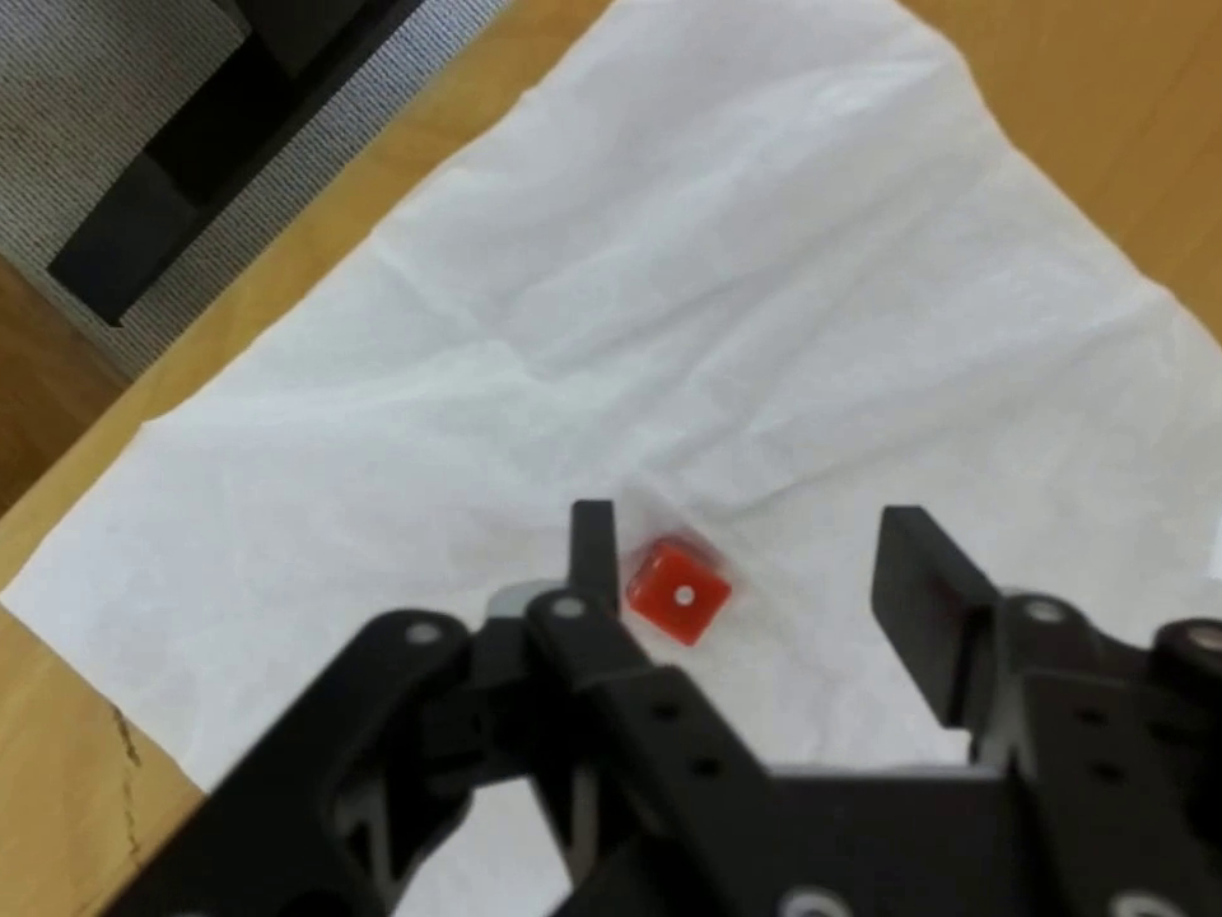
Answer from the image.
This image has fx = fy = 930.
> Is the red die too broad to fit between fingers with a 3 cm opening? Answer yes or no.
No.
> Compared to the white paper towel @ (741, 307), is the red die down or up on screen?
down
